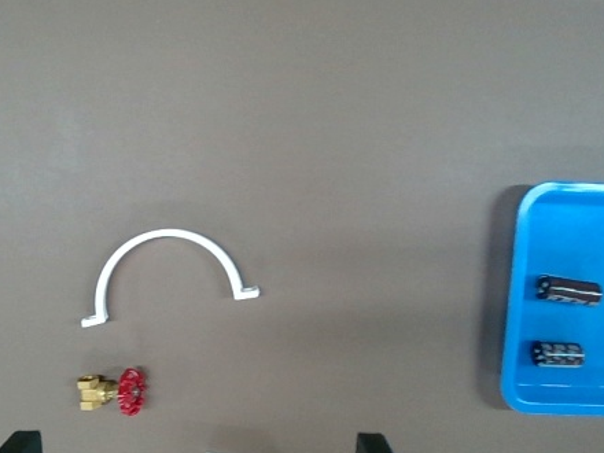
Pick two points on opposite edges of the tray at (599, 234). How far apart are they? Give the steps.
Real size ≈ 26.1 cm
Edges: (583, 413), (589, 184)
Size in the image = √((589 - 583)² + (413 - 184)²) = 229 px
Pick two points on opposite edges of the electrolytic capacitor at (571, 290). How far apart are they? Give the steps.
Real size ≈ 6.8 cm
Edges: (538, 286), (601, 295)
Size in the image = √((601 - 538)² + (295 - 286)²) = 64 px
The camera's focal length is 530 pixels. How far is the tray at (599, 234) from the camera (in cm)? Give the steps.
Depth = focal length · real size / size in the image = 530 · 26.1 / 229 = 60.4 cm
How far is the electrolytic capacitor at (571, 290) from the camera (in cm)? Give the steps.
Depth = focal length · real size / size in the image = 530 · 6.8 / 64 = 56.3 cm
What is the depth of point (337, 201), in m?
0.605
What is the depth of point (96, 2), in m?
0.578
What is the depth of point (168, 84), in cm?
58.8
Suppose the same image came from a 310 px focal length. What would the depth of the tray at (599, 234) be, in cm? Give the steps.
Depth = focal length · real size / size in the image = 310 · 26.1 / 229 = 35.3 cm
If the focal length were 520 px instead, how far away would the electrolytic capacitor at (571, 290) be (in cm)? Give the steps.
Depth = focal length · real size / size in the image = 520 · 6.8 / 64 = 55.2 cm
